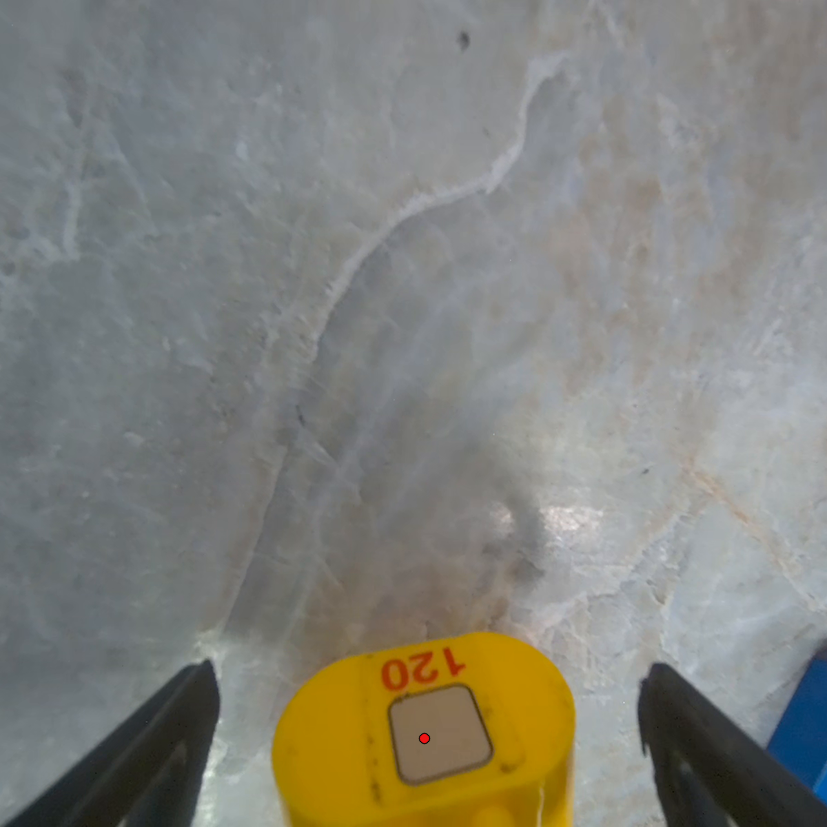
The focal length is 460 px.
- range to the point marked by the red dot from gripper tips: 0.3 inches.
